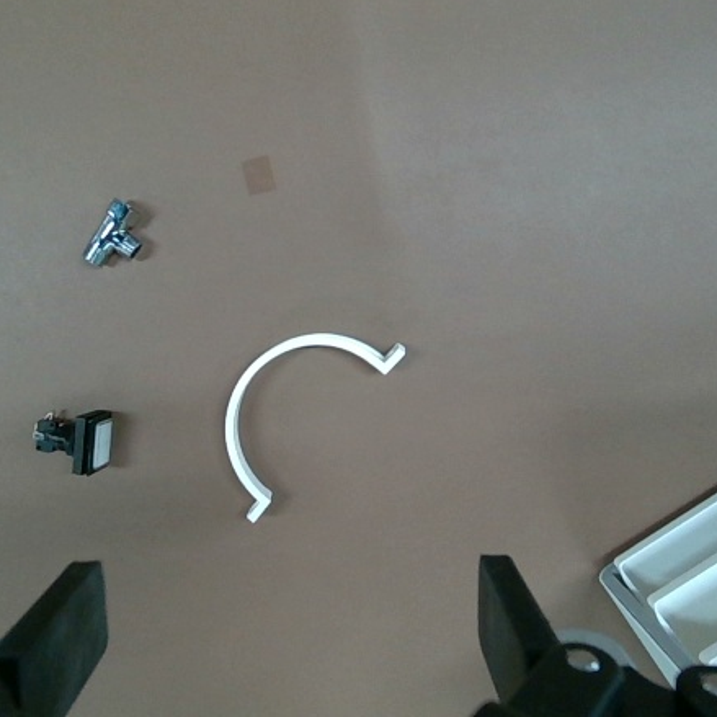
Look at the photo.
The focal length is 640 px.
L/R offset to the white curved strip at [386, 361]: 0.052 m right
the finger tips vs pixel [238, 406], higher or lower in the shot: lower
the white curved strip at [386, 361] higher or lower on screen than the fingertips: higher
